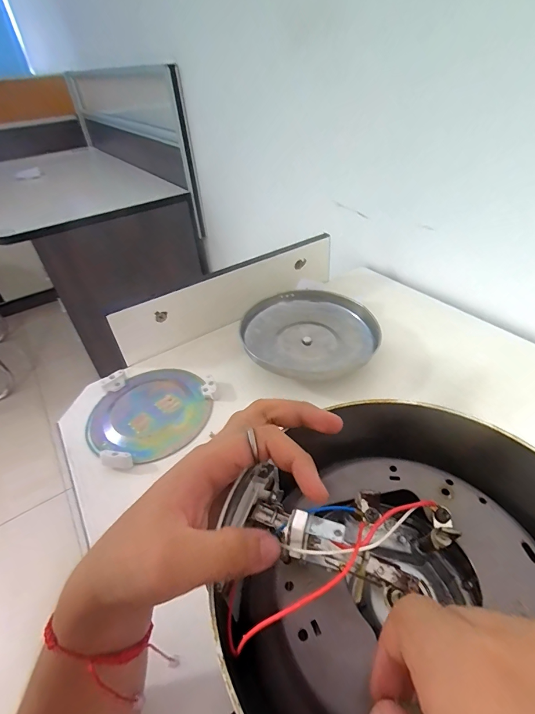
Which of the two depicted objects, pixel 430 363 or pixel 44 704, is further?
pixel 430 363

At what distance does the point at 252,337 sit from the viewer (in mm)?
512

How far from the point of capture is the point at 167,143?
55.77 inches

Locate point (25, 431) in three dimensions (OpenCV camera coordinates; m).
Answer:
(-1.079, 0.332, 1.585)

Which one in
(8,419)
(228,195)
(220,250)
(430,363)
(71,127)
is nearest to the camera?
(430,363)

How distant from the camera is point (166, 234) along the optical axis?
124.9 centimetres

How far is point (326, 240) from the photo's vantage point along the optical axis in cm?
61.4

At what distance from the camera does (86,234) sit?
110.9 centimetres

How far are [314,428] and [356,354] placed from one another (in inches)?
10.66

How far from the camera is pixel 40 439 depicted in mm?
1611

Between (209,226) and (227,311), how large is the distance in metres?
0.813

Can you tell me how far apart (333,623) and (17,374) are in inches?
74.56

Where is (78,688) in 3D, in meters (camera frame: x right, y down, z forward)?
(-0.104, 0.182, 0.195)

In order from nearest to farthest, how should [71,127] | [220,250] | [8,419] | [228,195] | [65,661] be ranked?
[65,661] < [228,195] < [220,250] < [8,419] < [71,127]

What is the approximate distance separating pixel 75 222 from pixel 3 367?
769mm

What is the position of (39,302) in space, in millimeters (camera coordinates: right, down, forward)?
(-1284, -305, 2000)

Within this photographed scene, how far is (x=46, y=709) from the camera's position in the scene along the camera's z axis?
0.198 metres

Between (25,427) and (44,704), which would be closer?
(44,704)

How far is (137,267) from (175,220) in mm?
243

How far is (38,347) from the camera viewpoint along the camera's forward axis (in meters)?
1.718

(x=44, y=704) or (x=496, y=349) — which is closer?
(x=44, y=704)

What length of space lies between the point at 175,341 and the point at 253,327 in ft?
0.419

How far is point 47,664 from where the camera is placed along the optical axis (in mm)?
197
